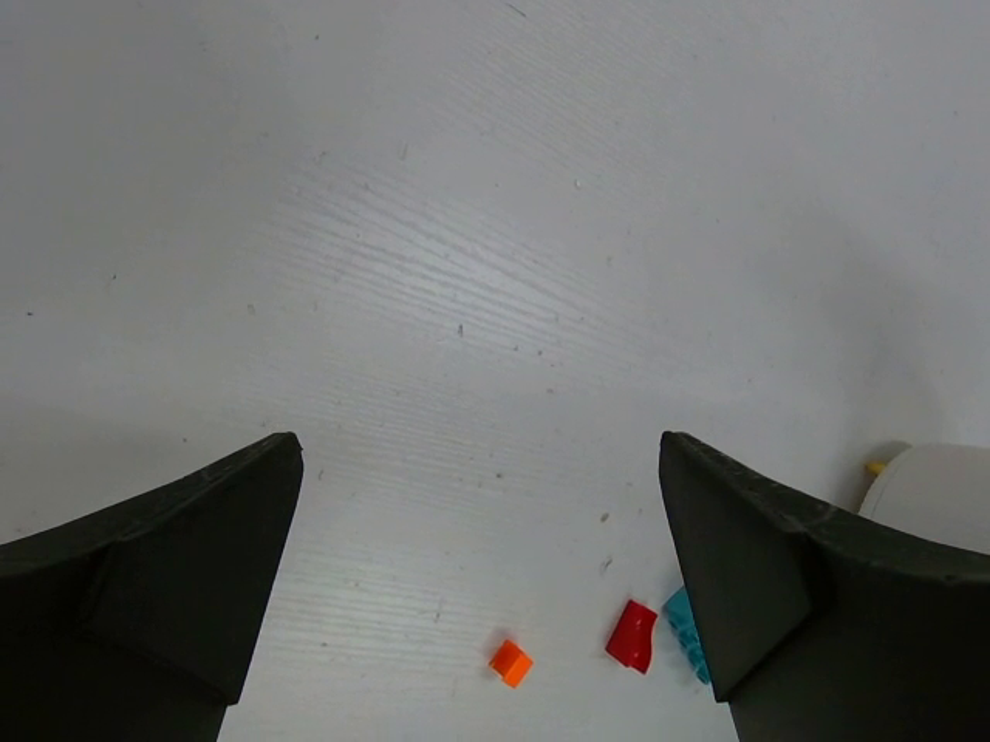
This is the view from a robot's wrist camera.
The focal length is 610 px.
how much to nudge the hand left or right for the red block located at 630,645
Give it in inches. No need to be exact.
right 3
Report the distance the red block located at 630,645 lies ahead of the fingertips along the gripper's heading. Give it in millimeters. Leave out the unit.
13
